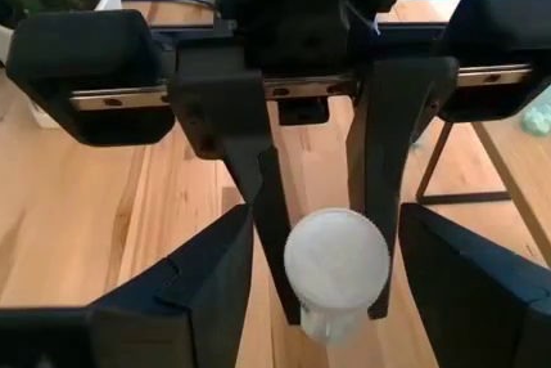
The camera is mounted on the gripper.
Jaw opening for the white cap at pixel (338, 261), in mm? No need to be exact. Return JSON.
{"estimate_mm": 25}
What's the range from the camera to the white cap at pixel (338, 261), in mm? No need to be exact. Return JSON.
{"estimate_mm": 99}
